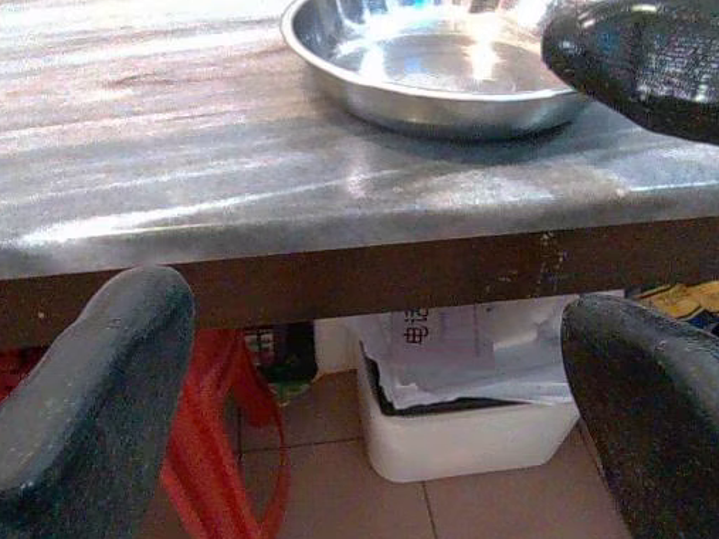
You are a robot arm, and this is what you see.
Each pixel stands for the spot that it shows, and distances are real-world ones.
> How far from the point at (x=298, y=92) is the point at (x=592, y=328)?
Best guess: 20 cm.
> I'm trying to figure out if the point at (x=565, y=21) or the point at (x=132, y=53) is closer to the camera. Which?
The nearer one is the point at (x=565, y=21).
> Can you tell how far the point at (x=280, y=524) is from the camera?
Close to 79 cm.
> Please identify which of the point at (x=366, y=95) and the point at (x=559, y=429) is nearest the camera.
The point at (x=366, y=95) is nearer the lens.
